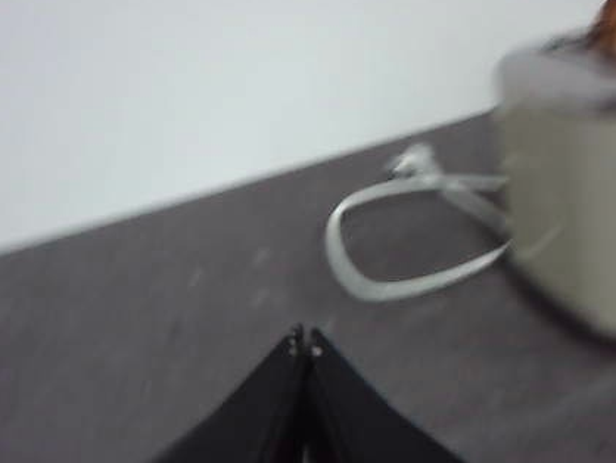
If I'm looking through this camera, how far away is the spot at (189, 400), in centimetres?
Approximately 48.2 cm

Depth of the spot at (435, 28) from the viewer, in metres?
Approximately 0.805 m

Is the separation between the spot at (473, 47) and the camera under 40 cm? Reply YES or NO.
NO

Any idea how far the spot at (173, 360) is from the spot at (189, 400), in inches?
Approximately 2.1 in

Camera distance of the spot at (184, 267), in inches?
Approximately 25.8 in

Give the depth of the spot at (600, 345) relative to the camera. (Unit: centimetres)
Approximately 44.8 cm

